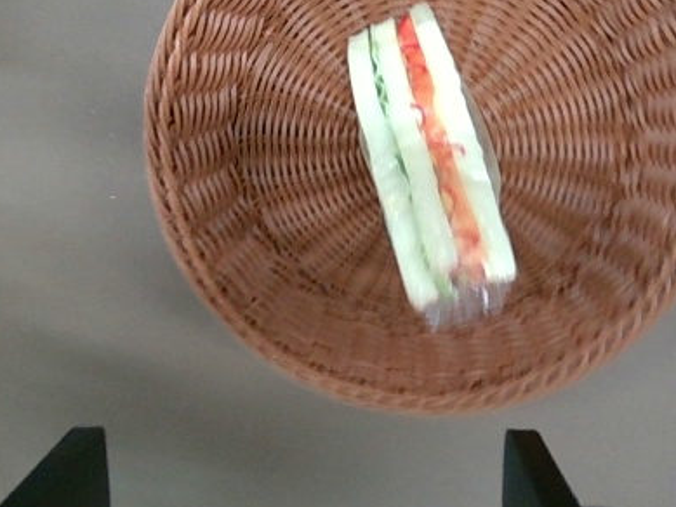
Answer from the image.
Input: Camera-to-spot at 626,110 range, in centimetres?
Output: 35.6 centimeters.
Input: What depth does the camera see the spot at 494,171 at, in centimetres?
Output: 37.2 centimeters.
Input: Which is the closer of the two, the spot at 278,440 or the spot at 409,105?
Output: The spot at 409,105.
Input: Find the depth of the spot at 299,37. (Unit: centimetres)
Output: 36.2 centimeters.
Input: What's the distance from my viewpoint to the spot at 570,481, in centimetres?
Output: 45.5 centimeters.
